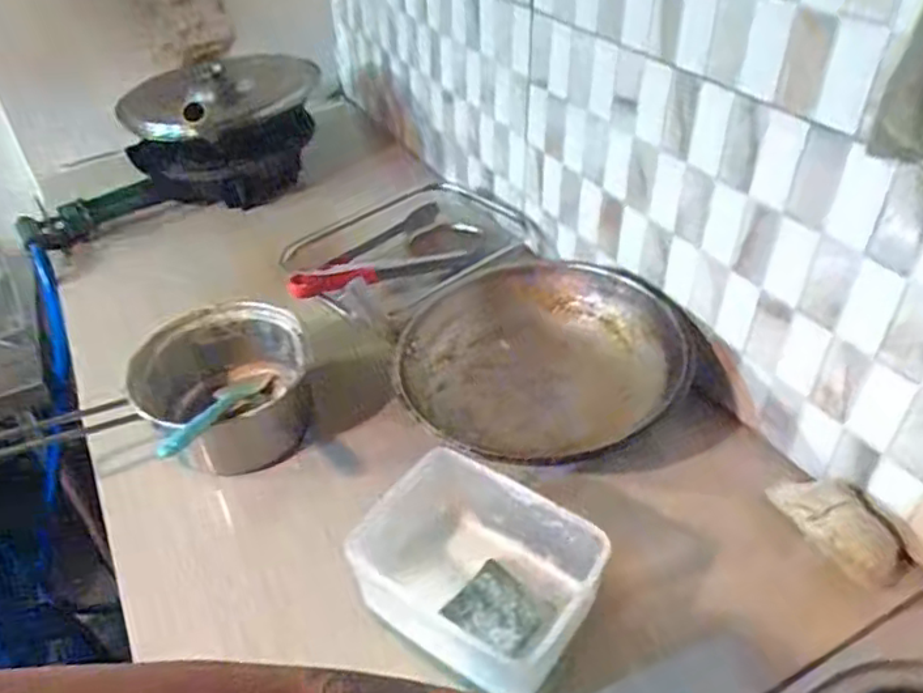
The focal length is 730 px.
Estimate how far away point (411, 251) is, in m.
0.883
